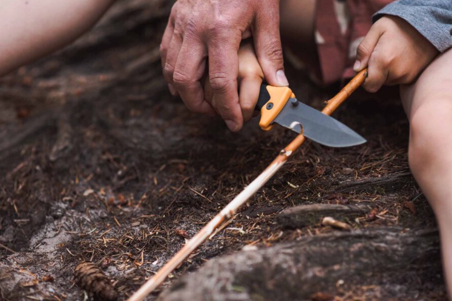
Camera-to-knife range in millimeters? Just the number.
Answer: 580
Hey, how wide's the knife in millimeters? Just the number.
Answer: 26
